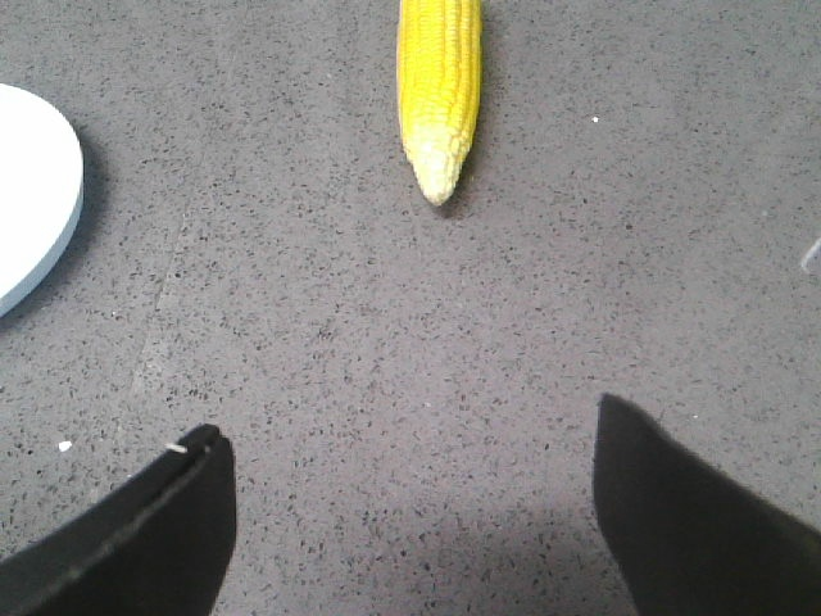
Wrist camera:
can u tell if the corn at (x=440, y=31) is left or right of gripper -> right
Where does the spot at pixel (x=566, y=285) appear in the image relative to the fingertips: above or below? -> In the image, the spot at pixel (x=566, y=285) is above the fingertips.
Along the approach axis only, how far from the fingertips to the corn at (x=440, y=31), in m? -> 0.283m along the approach axis.
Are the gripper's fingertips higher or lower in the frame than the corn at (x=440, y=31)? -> The gripper's fingertips are lower in the frame.
